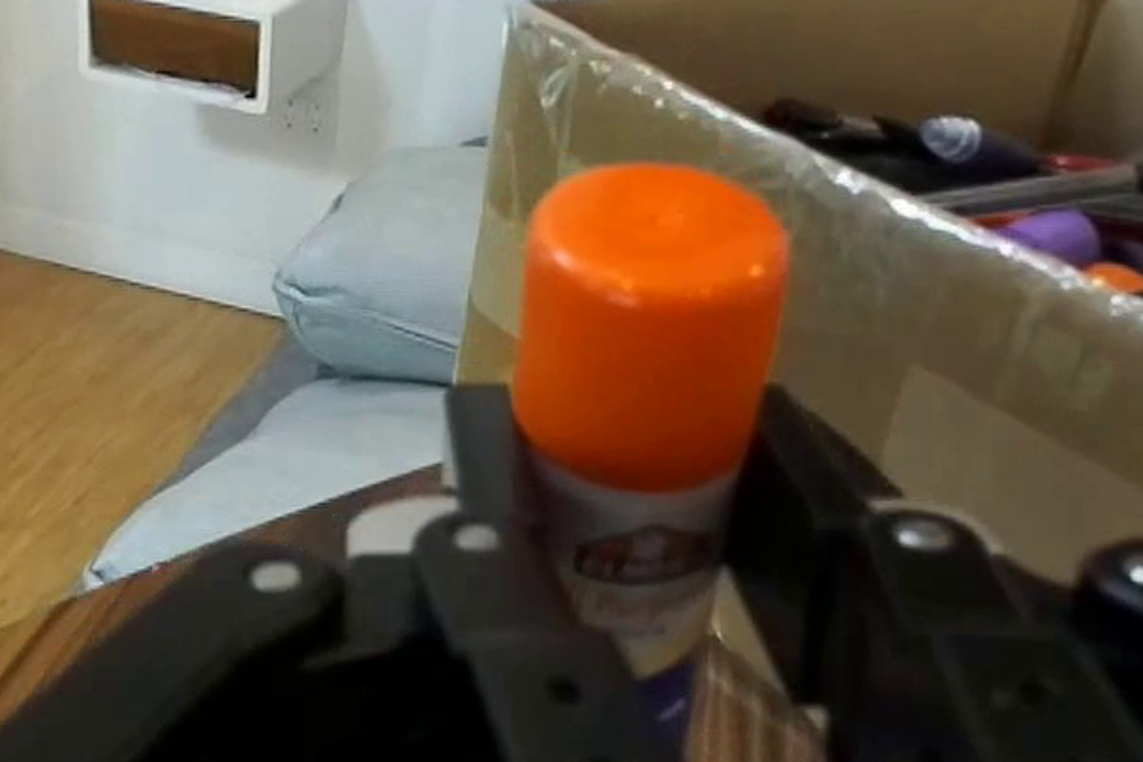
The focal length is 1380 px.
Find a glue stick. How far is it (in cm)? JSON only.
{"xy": [657, 246], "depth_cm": 14.0}
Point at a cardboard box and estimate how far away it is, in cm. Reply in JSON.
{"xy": [1059, 410], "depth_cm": 20.4}
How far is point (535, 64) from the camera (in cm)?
29.7
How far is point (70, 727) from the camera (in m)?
0.100
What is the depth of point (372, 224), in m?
1.039
